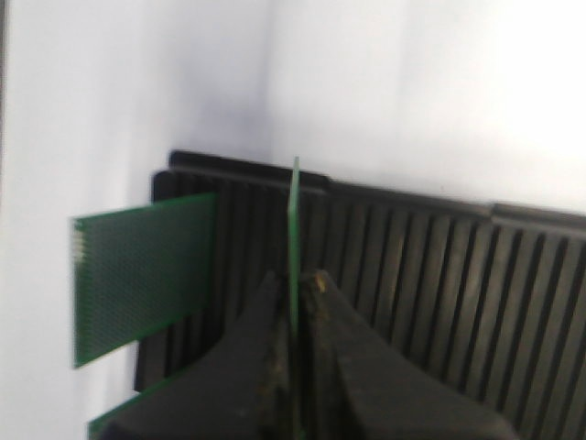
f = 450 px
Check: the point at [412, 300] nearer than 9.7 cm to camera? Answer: no
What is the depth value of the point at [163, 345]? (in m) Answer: 0.247 m
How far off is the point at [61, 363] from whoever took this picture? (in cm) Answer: 29.1 cm
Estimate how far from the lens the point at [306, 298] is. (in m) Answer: 0.105 m
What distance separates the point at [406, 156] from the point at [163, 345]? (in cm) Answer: 16.7 cm
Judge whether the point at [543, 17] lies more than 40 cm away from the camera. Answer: no
